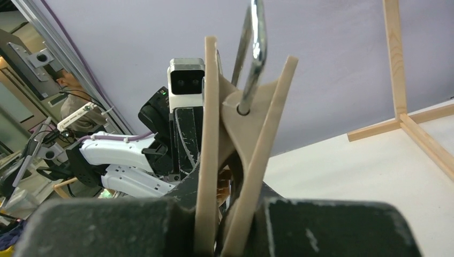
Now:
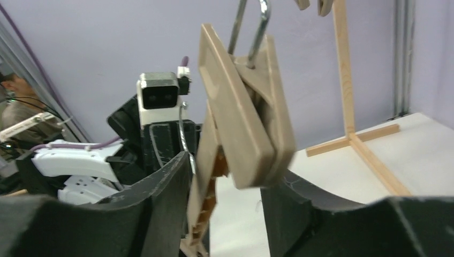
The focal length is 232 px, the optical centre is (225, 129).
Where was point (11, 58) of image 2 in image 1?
[60, 55]
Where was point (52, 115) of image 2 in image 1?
[97, 105]
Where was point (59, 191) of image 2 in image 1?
[102, 177]
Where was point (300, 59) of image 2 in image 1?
[339, 33]
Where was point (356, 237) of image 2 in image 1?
on the gripper
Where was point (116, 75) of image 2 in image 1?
[150, 65]
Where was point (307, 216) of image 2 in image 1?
on the gripper
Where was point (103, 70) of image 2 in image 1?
[138, 61]
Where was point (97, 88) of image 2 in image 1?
[133, 78]
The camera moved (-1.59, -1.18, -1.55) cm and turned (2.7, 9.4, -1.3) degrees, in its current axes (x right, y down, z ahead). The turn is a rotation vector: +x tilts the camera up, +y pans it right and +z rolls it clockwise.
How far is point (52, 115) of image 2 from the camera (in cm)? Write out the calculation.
Match in image 1: (97, 105)
Lens distortion: small
Corrected for the turn = (97, 105) rotated by (-2.7, -9.4, 1.3) degrees = (43, 110)
Shift in x = 43 − 52 = -9 px, too small to triangulate
Depth by eye ≈ 68.1 cm
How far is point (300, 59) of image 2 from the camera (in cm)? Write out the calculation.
Match in image 1: (339, 33)
Lens distortion: small
Corrected for the turn = (339, 33) rotated by (-2.7, -9.4, 1.3) degrees = (295, 53)
Shift in y = 53 − 59 = -6 px, too small to triangulate
Depth by eye ≈ 68.4 cm
